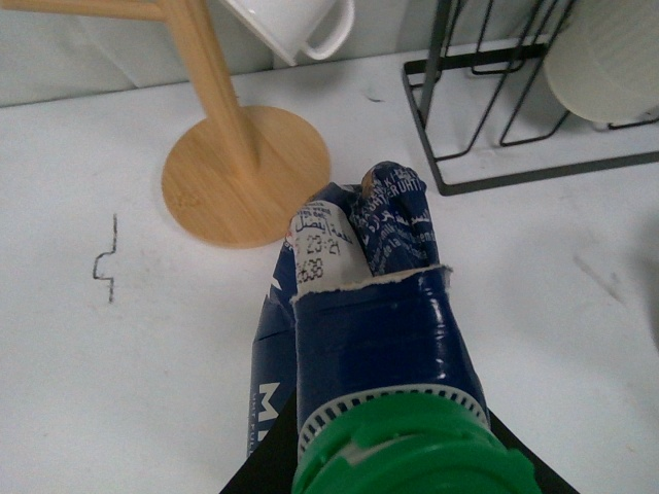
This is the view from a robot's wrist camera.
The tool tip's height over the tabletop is 15 centimeters.
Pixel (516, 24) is 3 centimeters above the tabletop.
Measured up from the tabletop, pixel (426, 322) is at 20 centimeters.
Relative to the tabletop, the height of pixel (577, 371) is 0 centimeters.
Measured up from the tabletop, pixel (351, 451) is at 19 centimeters.
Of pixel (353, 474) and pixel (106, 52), pixel (106, 52) is lower.
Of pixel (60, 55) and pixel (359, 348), pixel (60, 55) is lower.
